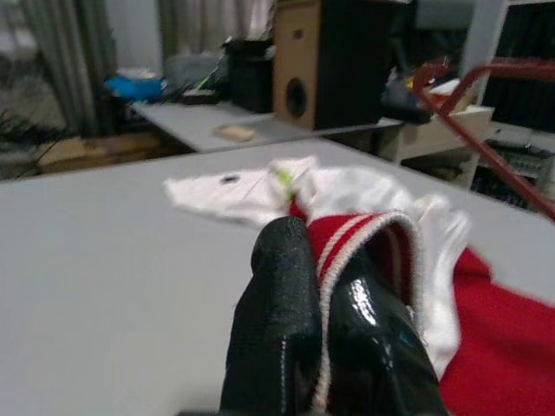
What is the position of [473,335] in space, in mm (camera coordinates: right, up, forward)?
(161, -107, 295)

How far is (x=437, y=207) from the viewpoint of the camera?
0.395 meters

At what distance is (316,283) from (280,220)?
2.0cm

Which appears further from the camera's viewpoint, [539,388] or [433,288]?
[433,288]

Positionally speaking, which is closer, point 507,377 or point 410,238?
point 410,238

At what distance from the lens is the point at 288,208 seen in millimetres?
494

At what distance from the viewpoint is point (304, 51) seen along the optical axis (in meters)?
0.934

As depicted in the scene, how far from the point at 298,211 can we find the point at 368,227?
0.361m

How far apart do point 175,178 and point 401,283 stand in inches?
24.20

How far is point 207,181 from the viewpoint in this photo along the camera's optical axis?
624mm

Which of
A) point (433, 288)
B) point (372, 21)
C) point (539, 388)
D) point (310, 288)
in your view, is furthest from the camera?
point (372, 21)

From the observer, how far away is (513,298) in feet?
1.128

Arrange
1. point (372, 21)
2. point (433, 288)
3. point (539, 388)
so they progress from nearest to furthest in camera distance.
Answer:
point (539, 388) < point (433, 288) < point (372, 21)

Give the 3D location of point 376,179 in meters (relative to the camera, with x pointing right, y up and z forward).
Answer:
(0.113, 0.034, 0.419)

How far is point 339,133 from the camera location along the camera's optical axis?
0.993 meters

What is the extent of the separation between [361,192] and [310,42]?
2.119 ft

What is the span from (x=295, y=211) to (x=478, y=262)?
214mm

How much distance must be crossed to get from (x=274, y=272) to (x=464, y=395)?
0.835 feet

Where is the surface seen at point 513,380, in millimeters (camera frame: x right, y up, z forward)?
(167, -124, 254)

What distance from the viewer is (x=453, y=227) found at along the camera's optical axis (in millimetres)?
385

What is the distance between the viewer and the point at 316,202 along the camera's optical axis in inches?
15.50

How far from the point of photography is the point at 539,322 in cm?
31.2

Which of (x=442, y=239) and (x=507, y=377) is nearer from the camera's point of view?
(x=507, y=377)
